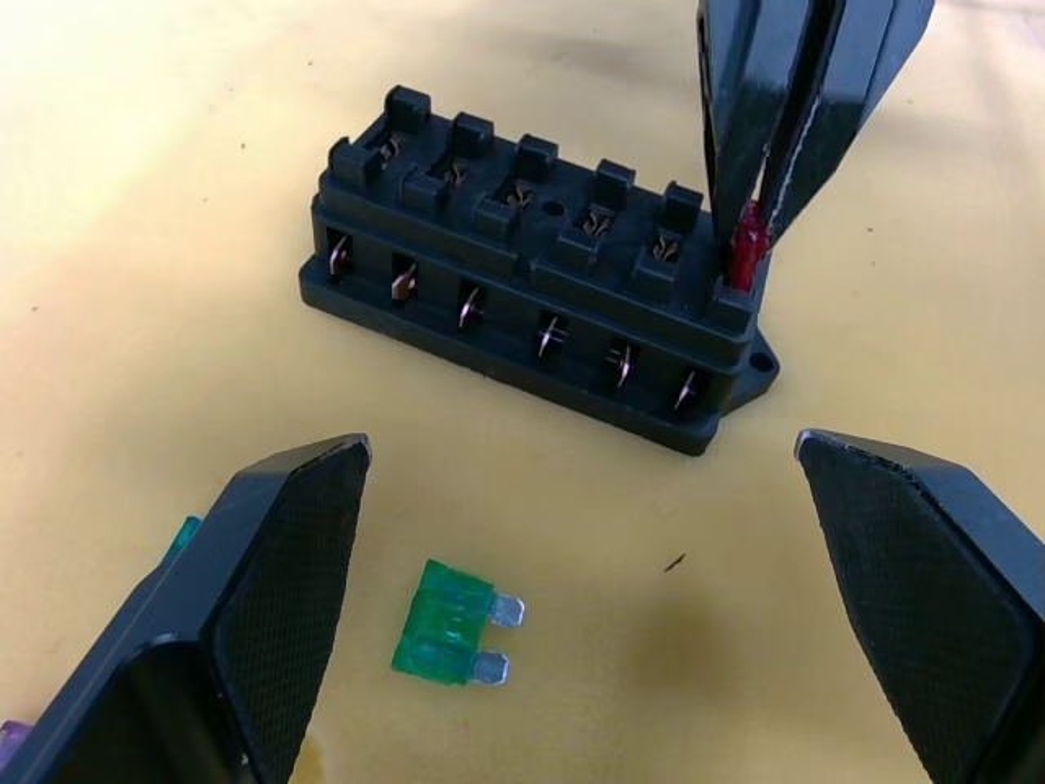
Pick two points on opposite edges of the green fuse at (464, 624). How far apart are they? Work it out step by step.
Real span ≈ 1.7 cm
Opposite edges: (445, 682), (479, 579)
Span in the image = √((479 − 445)² + (682 − 579)²) = 108 px
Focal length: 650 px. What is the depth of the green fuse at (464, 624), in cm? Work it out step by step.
Depth = focal length × real span / span in the image = 650 × 1.7 / 108 = 10.2 cm
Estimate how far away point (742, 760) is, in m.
0.10
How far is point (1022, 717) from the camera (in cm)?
5.9
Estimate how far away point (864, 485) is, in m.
0.08
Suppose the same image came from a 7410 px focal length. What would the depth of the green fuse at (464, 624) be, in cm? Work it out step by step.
Depth = focal length × real span / span in the image = 7410 × 1.7 / 108 = 116.6 cm
